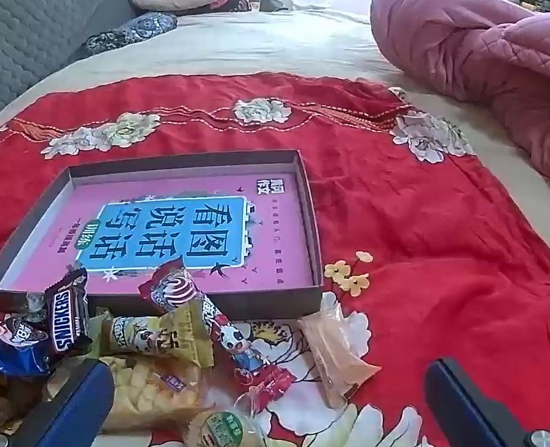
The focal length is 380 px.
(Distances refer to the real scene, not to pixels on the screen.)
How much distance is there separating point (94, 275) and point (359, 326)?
0.237 m

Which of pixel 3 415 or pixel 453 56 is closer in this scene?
pixel 3 415

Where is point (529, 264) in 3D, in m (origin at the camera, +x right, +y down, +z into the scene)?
(0.267, 0.038, 0.329)

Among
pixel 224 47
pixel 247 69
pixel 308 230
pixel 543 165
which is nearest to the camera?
pixel 308 230

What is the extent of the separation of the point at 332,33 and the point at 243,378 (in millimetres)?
1240

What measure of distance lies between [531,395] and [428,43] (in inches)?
27.38

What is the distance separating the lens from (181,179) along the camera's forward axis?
1.477 feet

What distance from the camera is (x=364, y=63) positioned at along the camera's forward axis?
2.965 ft

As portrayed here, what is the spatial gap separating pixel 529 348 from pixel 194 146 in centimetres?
45.5

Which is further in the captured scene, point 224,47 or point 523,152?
point 224,47

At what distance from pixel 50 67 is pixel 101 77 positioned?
0.383 m

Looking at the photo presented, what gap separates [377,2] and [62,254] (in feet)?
2.768

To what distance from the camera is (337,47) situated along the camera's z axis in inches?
39.74

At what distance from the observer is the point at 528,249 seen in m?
0.344

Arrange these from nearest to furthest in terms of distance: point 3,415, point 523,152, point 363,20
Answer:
point 3,415, point 523,152, point 363,20

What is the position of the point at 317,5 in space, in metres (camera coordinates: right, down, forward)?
(0.295, -1.530, 2.314)

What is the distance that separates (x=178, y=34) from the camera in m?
1.267

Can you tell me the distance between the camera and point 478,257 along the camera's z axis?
1.128ft

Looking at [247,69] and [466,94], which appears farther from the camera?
[247,69]

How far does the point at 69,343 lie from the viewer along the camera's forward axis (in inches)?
8.00

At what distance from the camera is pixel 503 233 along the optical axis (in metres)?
0.363

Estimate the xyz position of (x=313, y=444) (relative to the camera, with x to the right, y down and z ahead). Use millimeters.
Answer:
(23, 126, 190)

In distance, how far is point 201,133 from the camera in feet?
1.746
